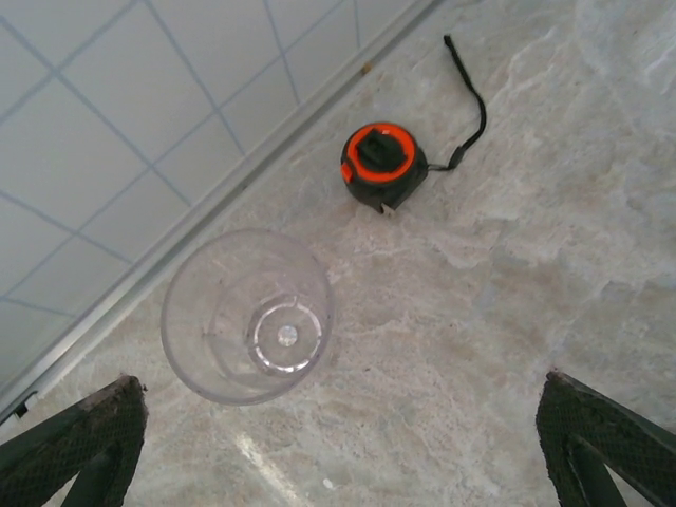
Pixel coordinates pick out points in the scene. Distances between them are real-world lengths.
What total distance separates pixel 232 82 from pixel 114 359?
21.7 cm

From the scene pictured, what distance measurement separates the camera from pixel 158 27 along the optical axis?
24.0 cm

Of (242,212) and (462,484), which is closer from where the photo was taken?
(462,484)

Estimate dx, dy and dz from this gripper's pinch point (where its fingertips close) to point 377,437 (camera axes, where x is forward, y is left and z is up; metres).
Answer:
(0.156, -0.024, -0.078)

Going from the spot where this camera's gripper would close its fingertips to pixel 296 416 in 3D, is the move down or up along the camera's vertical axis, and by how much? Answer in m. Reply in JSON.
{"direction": "down", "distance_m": 0.069}

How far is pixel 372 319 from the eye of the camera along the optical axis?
0.275 metres

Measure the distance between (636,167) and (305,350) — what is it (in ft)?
0.861

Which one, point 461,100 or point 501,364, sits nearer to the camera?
point 501,364

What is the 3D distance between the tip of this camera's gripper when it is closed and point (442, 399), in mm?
179

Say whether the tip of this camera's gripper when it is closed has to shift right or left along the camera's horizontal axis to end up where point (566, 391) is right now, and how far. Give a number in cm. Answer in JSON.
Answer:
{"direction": "right", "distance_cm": 4.6}

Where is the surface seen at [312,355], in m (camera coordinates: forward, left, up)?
(0.272, 0.016, -0.065)

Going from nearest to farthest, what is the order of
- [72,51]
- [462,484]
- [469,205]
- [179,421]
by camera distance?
1. [72,51]
2. [462,484]
3. [179,421]
4. [469,205]

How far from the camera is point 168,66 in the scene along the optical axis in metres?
0.260

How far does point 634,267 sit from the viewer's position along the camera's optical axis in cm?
26.5

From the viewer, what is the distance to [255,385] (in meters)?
0.268

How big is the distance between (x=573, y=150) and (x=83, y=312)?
40.2 centimetres

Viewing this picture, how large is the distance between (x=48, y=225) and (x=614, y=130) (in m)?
0.399

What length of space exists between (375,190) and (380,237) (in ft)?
0.118

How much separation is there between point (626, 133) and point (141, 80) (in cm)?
33.4

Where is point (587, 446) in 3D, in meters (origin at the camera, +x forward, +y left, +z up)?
(0.078, -0.048, -0.036)

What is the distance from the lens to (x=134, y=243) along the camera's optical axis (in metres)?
0.340

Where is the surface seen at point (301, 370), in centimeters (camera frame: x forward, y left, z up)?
(26.9, 2.3, -7.4)

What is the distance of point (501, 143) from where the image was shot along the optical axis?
0.306 meters

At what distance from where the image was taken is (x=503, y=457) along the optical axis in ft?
0.786

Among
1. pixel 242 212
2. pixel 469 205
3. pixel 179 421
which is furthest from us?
pixel 242 212

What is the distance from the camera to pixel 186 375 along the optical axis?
18.6 centimetres

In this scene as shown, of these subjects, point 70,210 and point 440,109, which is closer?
point 70,210
